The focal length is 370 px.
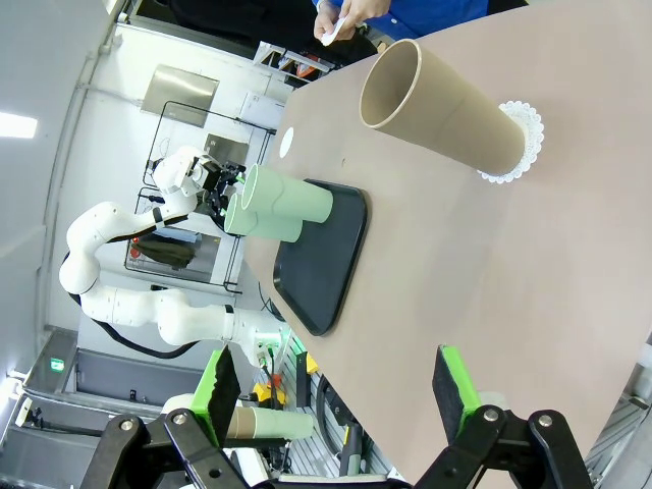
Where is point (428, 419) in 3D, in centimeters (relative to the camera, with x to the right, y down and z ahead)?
(10.9, 18.4, 37.7)

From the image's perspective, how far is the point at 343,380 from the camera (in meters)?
0.54

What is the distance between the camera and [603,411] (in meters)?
0.21

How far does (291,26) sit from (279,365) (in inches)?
80.69

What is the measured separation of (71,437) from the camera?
8.093ft

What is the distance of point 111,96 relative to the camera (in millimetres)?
3446

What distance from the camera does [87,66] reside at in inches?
120.09

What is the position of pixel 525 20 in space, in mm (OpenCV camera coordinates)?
(233, -280, 338)

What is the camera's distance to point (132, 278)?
13.147 feet

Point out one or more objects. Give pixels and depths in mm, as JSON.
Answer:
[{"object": "brown cup", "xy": [438, 101], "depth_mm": 268}]

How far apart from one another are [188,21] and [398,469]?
2751 mm

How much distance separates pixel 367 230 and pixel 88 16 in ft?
12.58

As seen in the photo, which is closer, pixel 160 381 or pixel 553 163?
pixel 553 163

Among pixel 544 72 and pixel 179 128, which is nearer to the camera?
pixel 544 72

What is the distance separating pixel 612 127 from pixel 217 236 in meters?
4.43

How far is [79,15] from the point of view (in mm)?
2318

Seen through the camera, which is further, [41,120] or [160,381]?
[160,381]

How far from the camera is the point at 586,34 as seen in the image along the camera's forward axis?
0.860 feet
